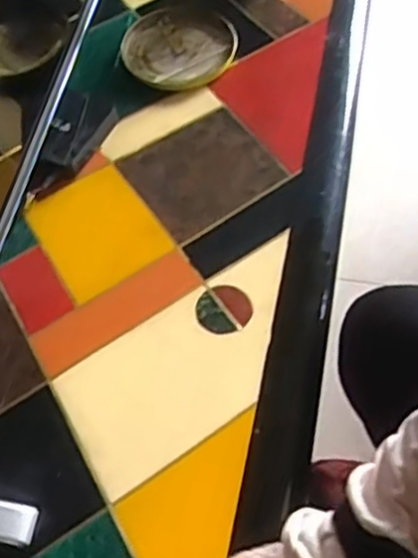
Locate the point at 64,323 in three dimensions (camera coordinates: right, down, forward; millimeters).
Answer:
(-133, 39, 678)

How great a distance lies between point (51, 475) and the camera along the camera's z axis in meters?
0.604

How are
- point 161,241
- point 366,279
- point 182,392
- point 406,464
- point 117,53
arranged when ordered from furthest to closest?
point 366,279
point 117,53
point 161,241
point 182,392
point 406,464

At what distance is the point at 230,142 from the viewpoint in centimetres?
77.8

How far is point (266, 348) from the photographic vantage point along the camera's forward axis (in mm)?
642

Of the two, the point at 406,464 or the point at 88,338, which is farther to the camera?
the point at 88,338

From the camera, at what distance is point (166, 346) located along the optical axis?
653 mm

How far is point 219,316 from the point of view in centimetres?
66.5

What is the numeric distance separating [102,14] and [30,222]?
1.136ft

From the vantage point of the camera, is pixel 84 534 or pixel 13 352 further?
pixel 13 352

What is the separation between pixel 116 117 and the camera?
803 mm

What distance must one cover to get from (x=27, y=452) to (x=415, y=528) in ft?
1.075

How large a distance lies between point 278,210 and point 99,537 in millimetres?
334

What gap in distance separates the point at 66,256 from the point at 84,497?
233mm

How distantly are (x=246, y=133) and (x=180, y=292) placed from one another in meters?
0.209

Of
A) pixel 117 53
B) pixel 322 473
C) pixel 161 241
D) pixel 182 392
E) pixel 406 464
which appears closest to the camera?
pixel 406 464

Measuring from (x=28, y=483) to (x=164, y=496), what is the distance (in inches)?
4.37

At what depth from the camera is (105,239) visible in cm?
71.8

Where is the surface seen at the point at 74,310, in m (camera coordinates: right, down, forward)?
(-0.125, 0.028, 0.685)

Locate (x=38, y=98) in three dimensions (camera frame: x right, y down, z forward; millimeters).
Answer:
(-201, -213, 834)

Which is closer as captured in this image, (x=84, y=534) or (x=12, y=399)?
(x=84, y=534)

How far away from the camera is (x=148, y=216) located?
734mm

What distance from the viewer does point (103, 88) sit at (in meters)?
0.831
